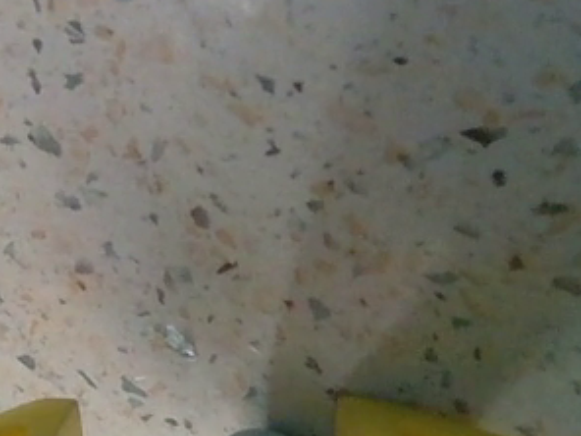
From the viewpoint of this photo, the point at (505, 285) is 78 mm away.
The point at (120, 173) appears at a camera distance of 86 mm.
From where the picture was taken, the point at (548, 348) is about 80 mm away.
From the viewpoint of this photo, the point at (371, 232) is 79 mm away.
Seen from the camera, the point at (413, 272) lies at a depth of 80 mm.
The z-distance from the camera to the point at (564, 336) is 78 mm.
